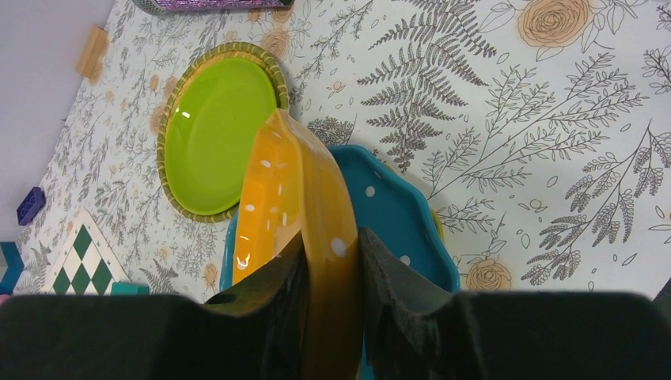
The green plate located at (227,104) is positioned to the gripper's left.
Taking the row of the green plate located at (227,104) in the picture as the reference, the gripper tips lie below it.
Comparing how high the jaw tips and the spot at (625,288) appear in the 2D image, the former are higher.
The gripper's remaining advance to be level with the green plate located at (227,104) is 196 millimeters.
